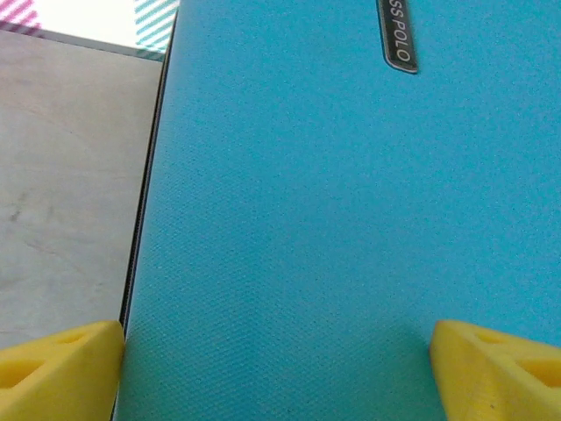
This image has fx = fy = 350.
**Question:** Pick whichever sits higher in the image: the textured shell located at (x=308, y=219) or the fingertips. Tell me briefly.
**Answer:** In the image, the textured shell located at (x=308, y=219) appears higher than the fingertips.

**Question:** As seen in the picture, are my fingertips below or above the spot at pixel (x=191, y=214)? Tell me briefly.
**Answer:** The fingertips appear below the spot at pixel (x=191, y=214) in the picture.

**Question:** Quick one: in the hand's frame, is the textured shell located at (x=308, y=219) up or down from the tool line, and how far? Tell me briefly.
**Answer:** Move 2.5cm up.

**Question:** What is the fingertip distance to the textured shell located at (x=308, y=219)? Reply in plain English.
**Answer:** Distance from the fingertips to the textured shell located at (x=308, y=219): 3.6cm.

